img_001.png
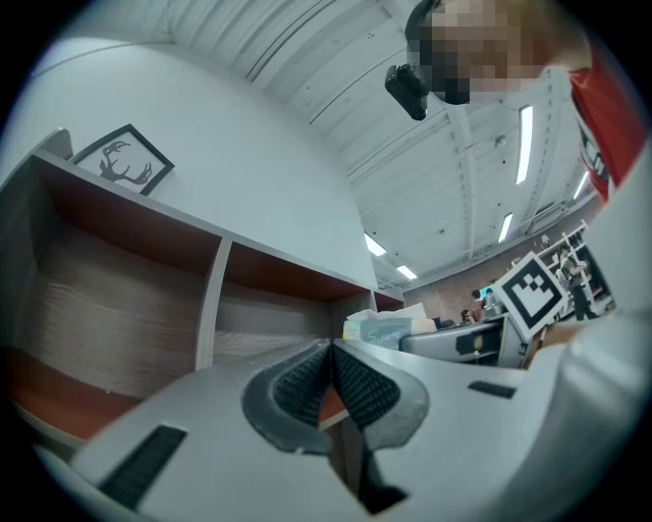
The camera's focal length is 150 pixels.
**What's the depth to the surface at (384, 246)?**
319.8 centimetres

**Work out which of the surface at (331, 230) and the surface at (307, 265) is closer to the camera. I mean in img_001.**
The surface at (307, 265)

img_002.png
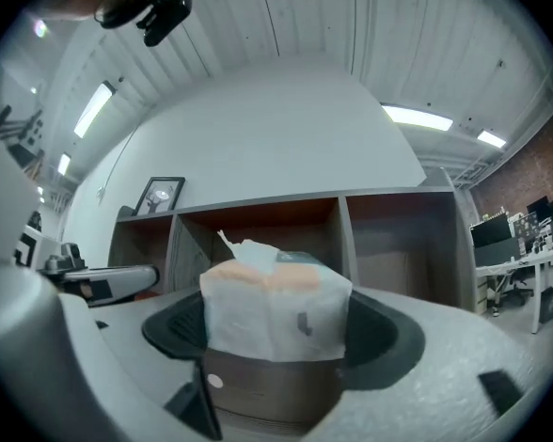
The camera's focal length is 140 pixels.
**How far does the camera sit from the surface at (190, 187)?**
45.7 centimetres

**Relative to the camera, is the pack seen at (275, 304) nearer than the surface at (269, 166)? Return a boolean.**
True

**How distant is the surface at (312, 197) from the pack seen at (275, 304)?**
18.2 centimetres

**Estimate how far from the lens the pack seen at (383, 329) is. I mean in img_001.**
17.5 centimetres

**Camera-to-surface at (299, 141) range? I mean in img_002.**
42.9 centimetres

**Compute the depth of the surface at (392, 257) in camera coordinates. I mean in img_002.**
27.2 centimetres

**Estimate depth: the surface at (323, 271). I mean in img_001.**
24.9 centimetres

